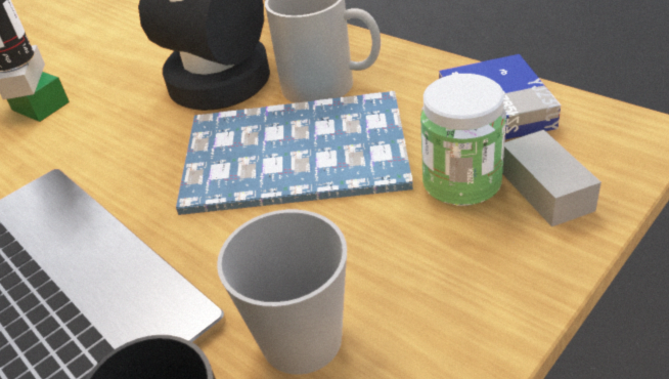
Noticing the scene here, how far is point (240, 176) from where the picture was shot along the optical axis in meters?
0.670

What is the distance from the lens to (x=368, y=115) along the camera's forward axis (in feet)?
2.376

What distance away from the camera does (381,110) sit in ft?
2.391

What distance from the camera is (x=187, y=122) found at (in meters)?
0.771

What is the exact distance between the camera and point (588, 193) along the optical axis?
0.577m

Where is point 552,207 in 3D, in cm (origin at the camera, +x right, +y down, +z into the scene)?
(18.1, 1.5, 57.5)

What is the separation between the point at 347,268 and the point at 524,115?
0.784 ft

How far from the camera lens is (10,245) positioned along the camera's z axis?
2.053 ft

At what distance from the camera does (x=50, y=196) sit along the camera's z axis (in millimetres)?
677

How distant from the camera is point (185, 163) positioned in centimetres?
69.7

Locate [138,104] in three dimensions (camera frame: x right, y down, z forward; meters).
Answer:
(-0.238, -0.102, 0.812)

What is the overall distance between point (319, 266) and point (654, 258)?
1.333 meters

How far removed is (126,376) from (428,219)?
294 mm

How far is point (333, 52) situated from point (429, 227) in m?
0.239

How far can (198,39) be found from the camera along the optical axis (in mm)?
721

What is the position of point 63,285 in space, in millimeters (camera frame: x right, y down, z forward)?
(-236, 83, 580)
